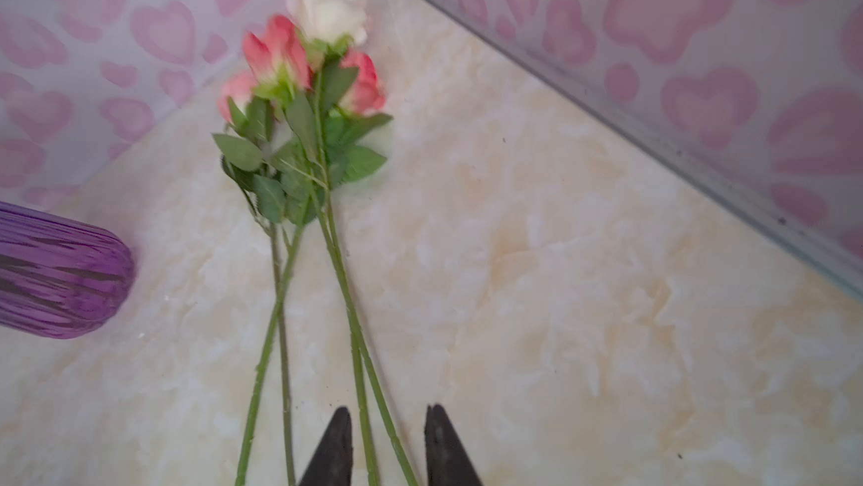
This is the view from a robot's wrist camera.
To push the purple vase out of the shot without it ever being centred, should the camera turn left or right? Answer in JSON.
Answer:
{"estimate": "right"}
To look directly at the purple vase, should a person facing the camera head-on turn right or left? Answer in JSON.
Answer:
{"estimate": "right"}
